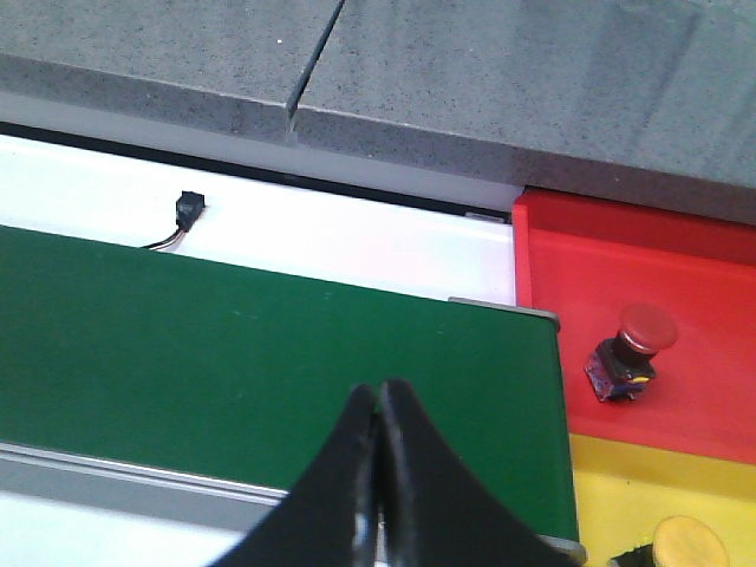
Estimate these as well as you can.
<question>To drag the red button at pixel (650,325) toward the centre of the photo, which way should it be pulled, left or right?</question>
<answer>left</answer>
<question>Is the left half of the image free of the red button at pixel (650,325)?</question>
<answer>yes</answer>
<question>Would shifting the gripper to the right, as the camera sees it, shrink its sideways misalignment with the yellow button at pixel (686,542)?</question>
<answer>yes</answer>
